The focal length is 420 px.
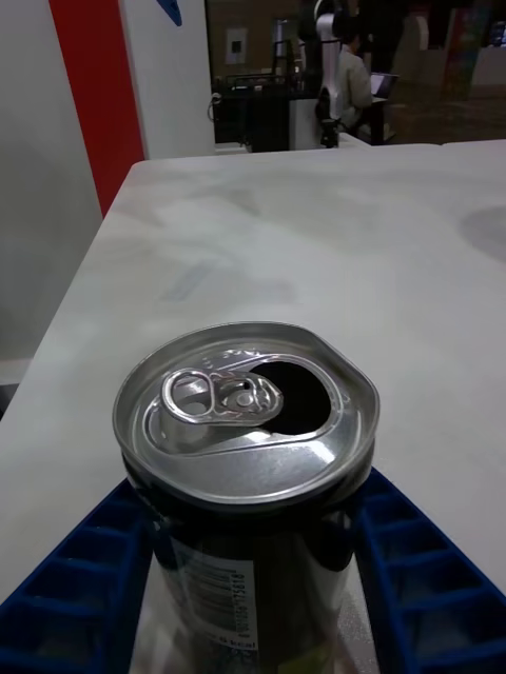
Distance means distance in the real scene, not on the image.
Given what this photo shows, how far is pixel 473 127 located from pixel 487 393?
4529mm

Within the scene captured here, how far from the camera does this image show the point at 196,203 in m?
0.52

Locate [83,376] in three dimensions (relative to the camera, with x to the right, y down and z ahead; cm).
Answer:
(-9.9, 2.2, 24.9)

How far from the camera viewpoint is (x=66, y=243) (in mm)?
916

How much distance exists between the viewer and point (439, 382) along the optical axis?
0.24m

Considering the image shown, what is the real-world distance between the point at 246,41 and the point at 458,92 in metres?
2.25

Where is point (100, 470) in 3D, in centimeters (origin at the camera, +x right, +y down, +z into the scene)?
(-6.9, 6.0, 19.1)

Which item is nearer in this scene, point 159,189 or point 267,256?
point 267,256

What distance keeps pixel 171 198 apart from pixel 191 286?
258mm

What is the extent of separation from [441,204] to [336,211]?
5.12 inches

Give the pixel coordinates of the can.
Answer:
[247, 421]

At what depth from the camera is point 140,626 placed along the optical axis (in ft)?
0.45

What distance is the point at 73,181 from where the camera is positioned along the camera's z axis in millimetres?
857

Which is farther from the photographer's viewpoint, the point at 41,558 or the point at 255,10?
the point at 255,10

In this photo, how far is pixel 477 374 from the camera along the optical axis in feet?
0.80

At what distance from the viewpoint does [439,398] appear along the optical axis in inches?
8.93

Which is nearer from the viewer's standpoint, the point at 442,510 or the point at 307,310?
the point at 442,510

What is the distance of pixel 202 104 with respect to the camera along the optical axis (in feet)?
7.06

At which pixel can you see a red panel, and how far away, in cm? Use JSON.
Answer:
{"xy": [97, 95], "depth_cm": 112.9}
